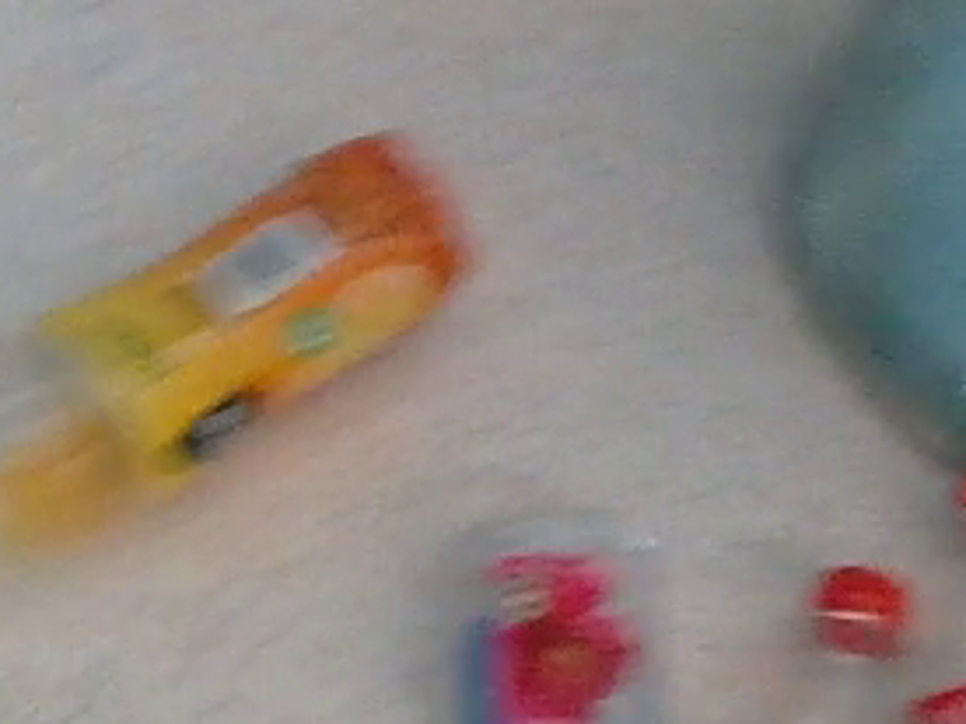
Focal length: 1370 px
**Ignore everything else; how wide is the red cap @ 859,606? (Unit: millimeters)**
29 millimeters

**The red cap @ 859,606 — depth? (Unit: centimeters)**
39.9 centimeters

